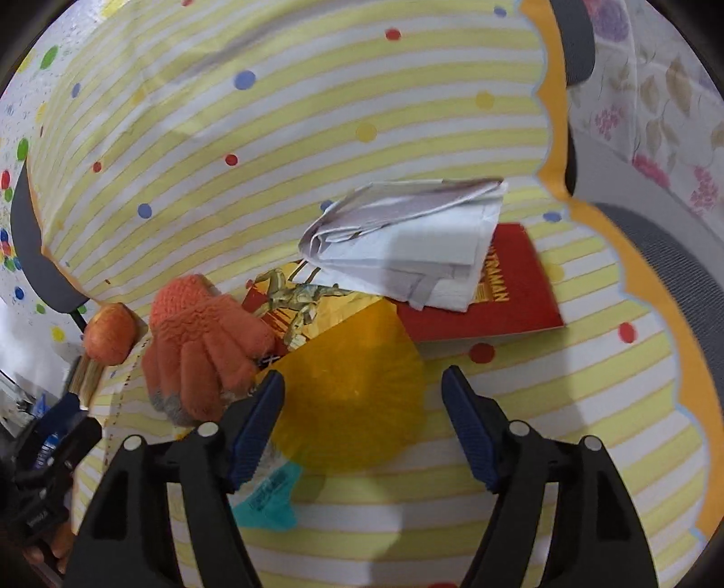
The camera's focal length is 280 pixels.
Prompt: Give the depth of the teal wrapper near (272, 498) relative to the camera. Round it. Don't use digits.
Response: Nine centimetres.

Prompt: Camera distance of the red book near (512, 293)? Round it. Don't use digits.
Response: Twelve centimetres.

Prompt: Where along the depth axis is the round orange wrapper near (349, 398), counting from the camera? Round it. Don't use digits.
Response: Eleven centimetres.

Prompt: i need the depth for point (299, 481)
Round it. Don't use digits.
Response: Eleven centimetres.

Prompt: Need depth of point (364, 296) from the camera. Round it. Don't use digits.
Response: Fourteen centimetres.

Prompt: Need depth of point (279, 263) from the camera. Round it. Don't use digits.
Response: Twenty-two centimetres.

